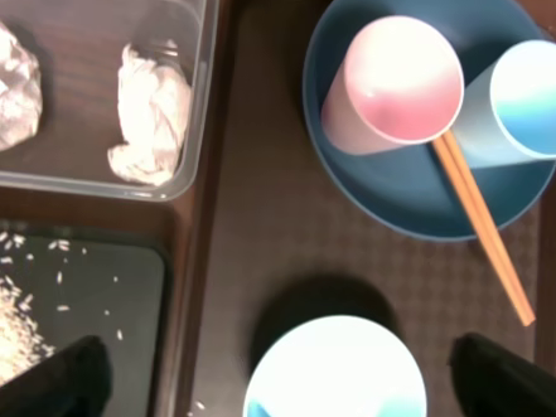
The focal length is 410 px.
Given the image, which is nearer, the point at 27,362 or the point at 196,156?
the point at 196,156

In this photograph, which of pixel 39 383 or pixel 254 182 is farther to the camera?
pixel 254 182

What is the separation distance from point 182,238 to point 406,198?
0.574 ft

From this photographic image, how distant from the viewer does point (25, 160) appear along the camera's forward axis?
0.282 meters

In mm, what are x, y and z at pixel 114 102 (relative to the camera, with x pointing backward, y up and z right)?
(-296, 77, -119)

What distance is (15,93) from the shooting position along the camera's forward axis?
255 millimetres

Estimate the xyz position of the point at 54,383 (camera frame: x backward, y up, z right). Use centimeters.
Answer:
(-7.3, -3.2, -4.0)

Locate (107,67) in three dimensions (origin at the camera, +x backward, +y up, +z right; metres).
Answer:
(-0.297, 0.103, -0.124)

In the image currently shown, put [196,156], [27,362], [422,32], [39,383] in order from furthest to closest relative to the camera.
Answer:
[27,362] → [422,32] → [196,156] → [39,383]

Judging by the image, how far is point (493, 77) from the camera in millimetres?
251

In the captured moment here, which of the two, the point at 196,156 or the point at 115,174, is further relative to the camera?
the point at 115,174

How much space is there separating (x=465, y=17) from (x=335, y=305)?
0.812 ft

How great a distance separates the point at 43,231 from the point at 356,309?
232 millimetres

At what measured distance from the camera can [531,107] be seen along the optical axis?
0.295 meters

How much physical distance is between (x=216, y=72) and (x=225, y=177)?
77 millimetres

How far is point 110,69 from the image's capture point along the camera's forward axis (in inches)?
11.70

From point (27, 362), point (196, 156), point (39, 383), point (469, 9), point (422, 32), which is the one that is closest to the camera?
point (39, 383)

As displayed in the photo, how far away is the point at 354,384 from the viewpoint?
0.302m

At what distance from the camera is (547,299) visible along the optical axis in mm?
335

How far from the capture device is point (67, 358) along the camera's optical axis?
0.261 feet

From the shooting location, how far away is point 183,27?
26.1 cm

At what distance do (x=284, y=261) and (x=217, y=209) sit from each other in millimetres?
63

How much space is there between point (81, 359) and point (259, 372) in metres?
0.198
